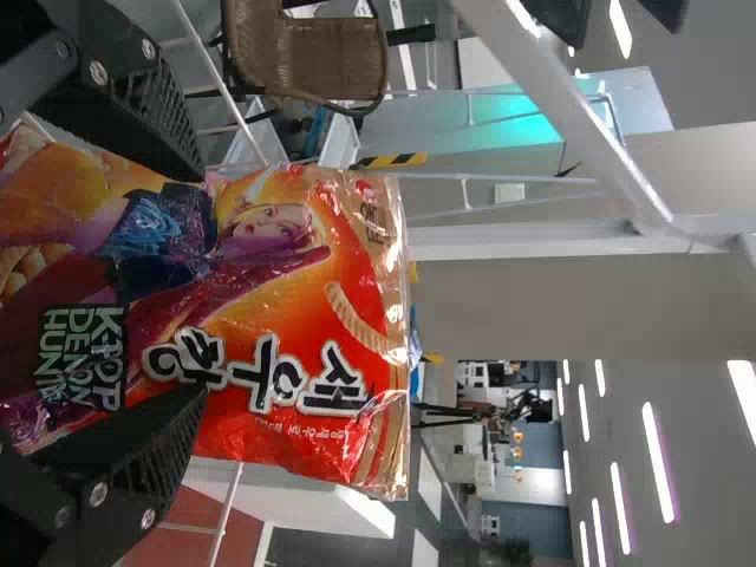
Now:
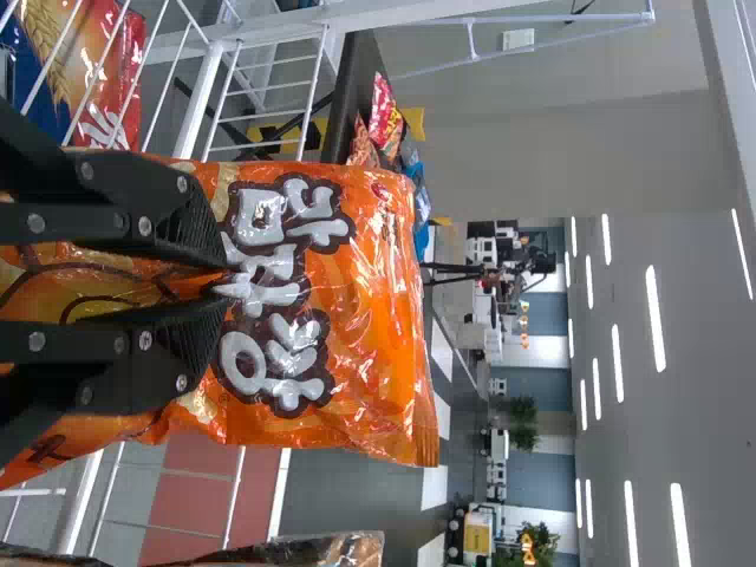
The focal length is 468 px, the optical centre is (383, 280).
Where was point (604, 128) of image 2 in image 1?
[596, 279]
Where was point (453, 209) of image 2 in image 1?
[444, 347]
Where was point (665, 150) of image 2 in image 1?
[658, 302]
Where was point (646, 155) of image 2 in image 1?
[639, 306]
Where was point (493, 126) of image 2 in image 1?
[486, 273]
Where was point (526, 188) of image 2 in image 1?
[519, 331]
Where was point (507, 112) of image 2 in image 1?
[500, 261]
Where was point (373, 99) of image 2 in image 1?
hidden
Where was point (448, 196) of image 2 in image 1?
[440, 335]
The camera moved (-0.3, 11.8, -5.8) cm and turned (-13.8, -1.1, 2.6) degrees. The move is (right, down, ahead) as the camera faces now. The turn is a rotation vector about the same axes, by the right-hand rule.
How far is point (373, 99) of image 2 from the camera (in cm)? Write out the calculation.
Same point in image 1: hidden, so can't triangulate
Depth by eye ~ 123.0 cm
